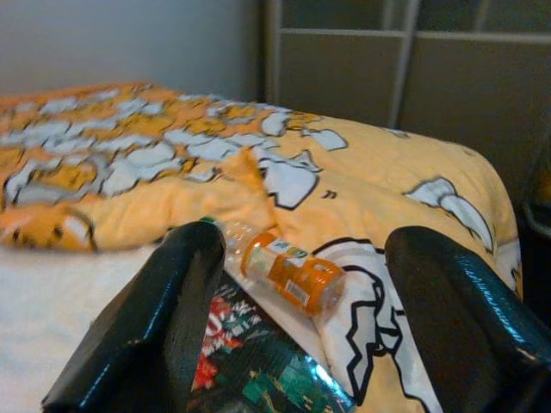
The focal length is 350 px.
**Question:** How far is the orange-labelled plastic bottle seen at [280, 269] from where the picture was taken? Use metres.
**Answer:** ~0.336 metres

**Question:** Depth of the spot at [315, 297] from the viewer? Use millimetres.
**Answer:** ~314 millimetres

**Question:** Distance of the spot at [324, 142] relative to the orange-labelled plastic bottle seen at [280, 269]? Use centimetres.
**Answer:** ~46.8 centimetres

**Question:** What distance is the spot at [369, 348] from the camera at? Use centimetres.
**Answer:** ~32.0 centimetres

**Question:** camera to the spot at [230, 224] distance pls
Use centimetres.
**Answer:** ~43.2 centimetres

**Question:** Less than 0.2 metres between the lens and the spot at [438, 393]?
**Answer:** yes

